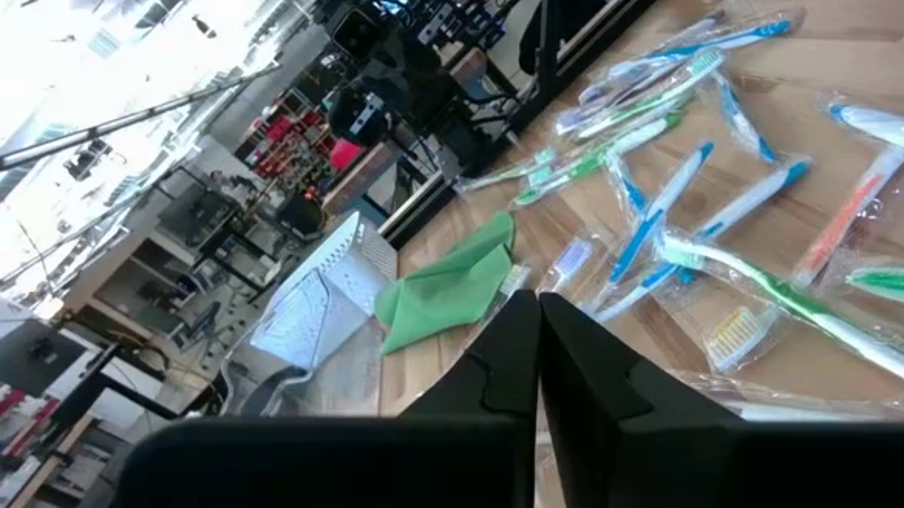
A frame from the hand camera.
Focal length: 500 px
Q1. What's the approach distance from the fingertips to the toothbrush at column 901, row 284, in centimetres?
A1. 9.4cm in the pointing direction.

Q2. State the lateral offset of the green cloth at column 435, row 300 with respect to the gripper tips. Measure in centimetres.
A2. Approximately 7.3cm left.

Q3. is the toothbrush at column 901, row 284 on the gripper's right side
Reply YES or NO.
A3. YES

Q4. How much approach distance remains between the fingertips and the green cloth at column 435, row 300, in centimetres?
A4. Something like 34.5cm.

